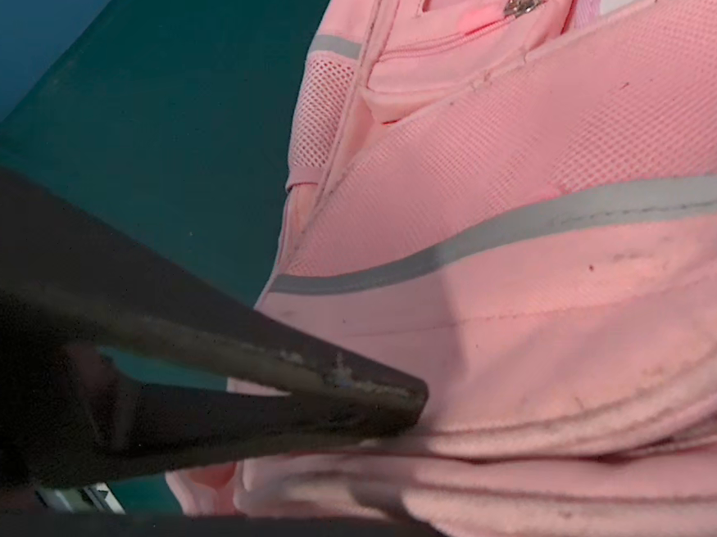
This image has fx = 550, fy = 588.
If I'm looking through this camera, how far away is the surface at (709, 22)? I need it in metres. 0.118 metres.
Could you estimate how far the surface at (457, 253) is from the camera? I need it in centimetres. 13.0 centimetres.
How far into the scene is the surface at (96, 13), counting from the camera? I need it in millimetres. 588 millimetres.
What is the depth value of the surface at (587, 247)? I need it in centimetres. 10.4 centimetres.
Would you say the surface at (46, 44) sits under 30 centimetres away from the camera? No.
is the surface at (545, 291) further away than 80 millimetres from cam Yes.
